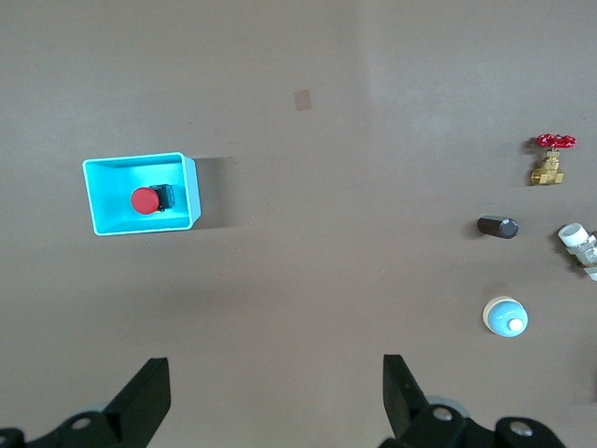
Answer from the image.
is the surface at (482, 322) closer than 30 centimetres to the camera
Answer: no
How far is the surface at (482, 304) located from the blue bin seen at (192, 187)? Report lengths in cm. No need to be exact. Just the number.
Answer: 50
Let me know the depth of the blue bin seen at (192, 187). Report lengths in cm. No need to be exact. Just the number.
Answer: 53
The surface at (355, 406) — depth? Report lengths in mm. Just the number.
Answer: 634
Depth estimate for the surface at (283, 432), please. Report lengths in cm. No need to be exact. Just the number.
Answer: 65
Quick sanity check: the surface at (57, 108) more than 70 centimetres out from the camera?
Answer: no
